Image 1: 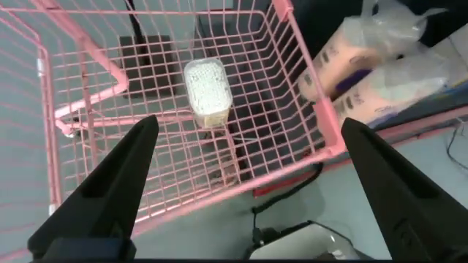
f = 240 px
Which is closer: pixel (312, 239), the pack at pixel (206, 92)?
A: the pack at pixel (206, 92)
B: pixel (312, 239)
A: the pack at pixel (206, 92)
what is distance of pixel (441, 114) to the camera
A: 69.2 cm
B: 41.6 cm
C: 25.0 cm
A: 69.2 cm
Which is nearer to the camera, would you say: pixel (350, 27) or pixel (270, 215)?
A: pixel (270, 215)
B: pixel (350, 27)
B: pixel (350, 27)
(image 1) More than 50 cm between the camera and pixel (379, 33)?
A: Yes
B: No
B: No
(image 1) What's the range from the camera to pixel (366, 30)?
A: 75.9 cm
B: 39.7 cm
B: 39.7 cm
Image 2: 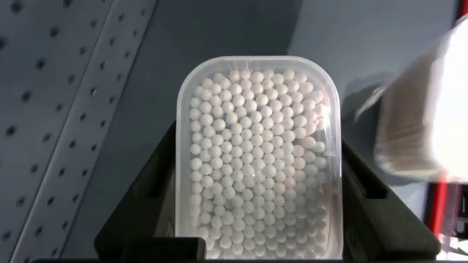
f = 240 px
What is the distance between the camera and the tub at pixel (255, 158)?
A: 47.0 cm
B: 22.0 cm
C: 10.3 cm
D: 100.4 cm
C: 10.3 cm
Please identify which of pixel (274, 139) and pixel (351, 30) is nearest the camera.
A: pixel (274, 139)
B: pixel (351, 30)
A: pixel (274, 139)
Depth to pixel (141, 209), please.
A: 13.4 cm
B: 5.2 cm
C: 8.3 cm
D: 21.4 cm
C: 8.3 cm
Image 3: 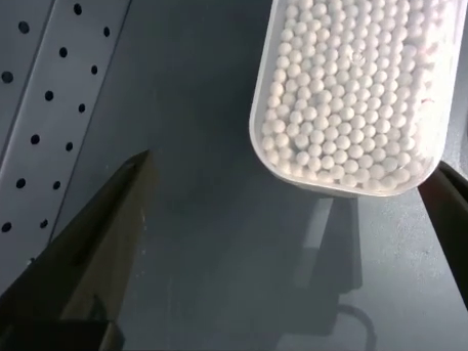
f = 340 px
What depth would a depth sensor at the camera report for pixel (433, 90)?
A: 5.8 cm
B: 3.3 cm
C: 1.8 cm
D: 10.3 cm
D: 10.3 cm
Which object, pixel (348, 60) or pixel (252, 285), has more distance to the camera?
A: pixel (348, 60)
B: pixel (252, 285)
B: pixel (252, 285)
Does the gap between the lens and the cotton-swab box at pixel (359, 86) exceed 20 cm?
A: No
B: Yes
A: No
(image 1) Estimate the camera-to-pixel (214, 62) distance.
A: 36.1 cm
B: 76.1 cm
A: 36.1 cm
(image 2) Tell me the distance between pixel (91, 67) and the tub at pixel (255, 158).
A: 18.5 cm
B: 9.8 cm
A: 18.5 cm
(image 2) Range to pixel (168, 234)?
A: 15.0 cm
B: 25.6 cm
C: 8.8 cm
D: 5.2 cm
C: 8.8 cm
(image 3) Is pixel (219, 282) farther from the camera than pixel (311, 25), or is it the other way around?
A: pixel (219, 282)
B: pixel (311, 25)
A: pixel (219, 282)
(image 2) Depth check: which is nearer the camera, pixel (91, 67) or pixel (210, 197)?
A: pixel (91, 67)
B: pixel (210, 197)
B: pixel (210, 197)
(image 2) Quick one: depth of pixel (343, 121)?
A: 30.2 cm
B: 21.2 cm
B: 21.2 cm
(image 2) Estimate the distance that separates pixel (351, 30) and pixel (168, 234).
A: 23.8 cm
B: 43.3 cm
A: 23.8 cm
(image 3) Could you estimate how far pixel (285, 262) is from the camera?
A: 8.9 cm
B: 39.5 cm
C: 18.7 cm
C: 18.7 cm
